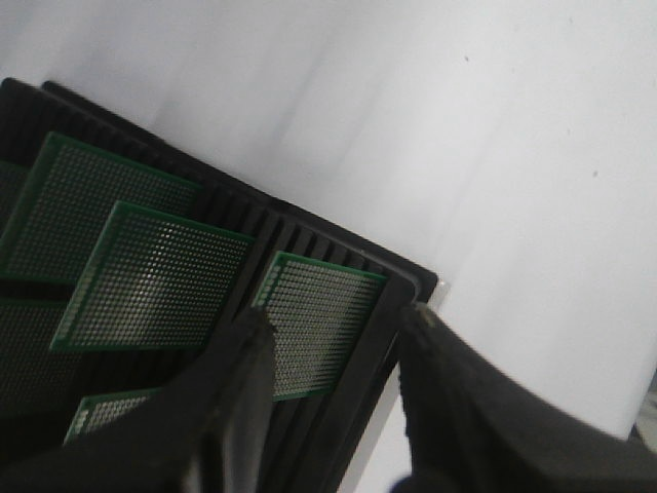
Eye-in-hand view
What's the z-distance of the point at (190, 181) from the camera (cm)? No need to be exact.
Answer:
About 26 centimeters.
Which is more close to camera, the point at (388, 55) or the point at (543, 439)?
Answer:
That would be the point at (543, 439).
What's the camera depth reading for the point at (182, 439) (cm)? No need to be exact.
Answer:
7 centimeters or so.
